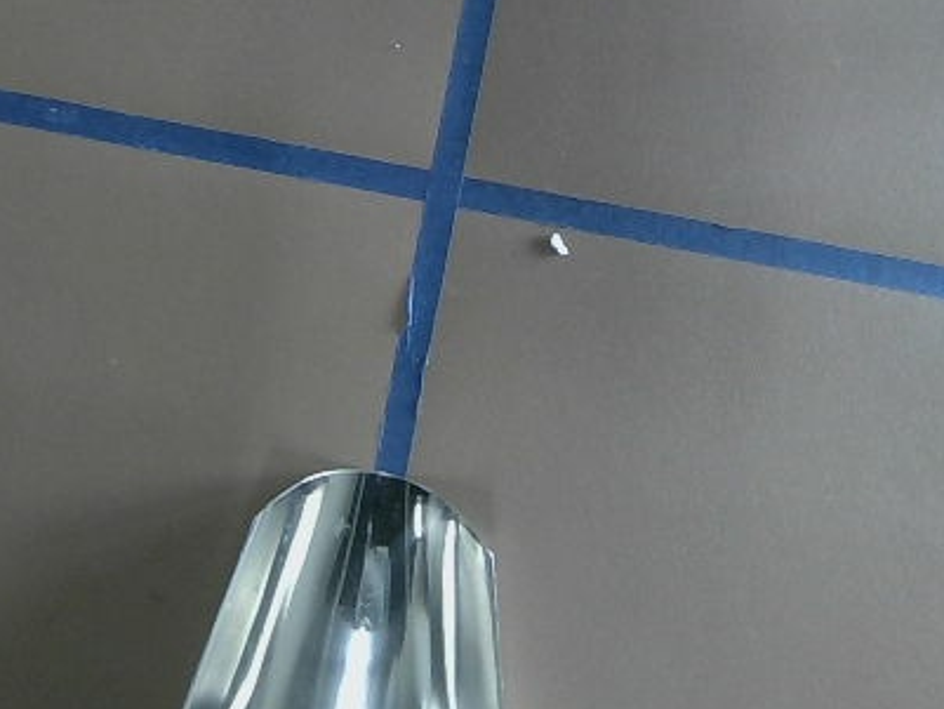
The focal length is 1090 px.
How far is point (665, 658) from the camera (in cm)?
33.5
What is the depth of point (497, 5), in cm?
34.6
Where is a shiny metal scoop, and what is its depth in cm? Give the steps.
Location: (349, 667)
Endpoints: (213, 631), (495, 631)
Size in the image = 495 - 213 = 282 px
True size: about 8.4 cm
Depth = focal length * true size / size in the image = 1090 * 8.4 / 282 = 32.5 cm
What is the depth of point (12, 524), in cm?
33.1
